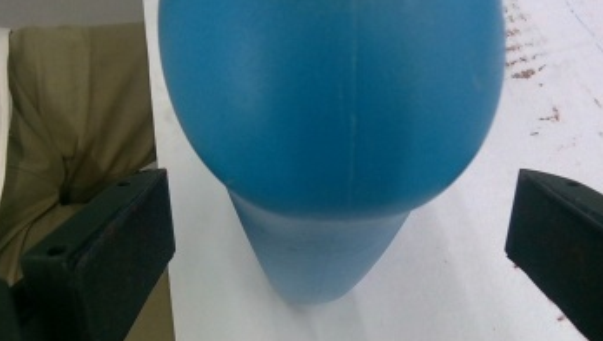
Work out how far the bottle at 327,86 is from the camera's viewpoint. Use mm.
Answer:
42 millimeters
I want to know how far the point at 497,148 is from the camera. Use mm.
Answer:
224 millimeters
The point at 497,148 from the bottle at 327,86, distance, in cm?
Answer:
21.6 centimeters
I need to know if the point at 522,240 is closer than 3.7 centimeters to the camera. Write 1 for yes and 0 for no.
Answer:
0
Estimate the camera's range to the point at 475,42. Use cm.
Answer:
4.5 centimeters
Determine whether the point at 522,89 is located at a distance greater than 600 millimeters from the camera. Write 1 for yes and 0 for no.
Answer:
0
